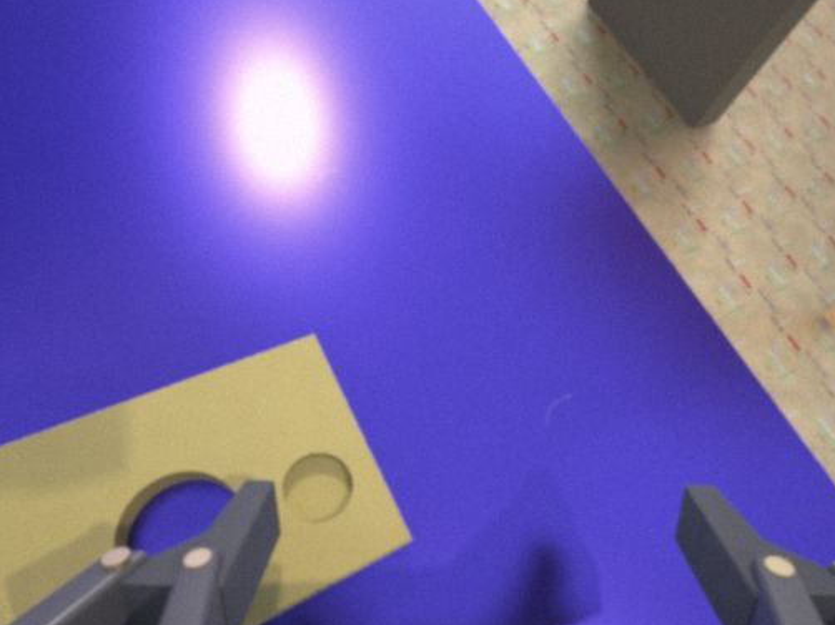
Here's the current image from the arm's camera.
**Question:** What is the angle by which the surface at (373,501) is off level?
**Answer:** 0 deg

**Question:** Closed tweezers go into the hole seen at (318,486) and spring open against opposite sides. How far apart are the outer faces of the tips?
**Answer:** 2 centimetres

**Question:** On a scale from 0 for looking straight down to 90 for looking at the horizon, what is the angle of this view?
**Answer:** 31 deg

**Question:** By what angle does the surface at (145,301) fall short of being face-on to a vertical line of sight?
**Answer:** 0 deg

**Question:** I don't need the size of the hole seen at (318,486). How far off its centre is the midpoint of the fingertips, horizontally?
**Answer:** 4 centimetres

